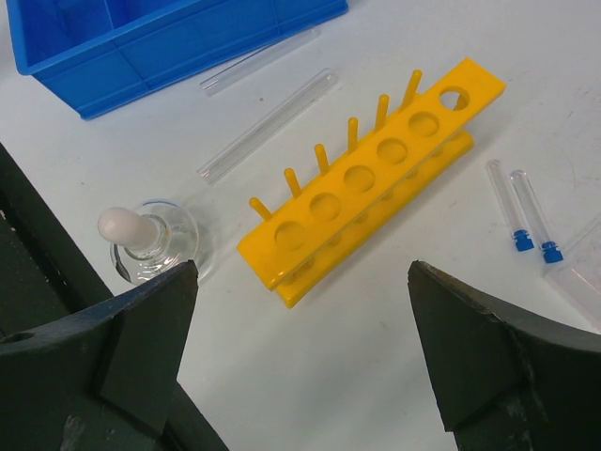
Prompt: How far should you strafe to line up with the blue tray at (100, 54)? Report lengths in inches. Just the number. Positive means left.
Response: 7.9

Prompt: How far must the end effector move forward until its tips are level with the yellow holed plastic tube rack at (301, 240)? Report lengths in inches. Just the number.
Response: 2.9

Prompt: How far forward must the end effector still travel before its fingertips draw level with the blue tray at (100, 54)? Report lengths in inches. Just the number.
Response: 11.0

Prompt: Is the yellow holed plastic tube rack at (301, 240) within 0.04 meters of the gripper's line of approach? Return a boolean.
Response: false

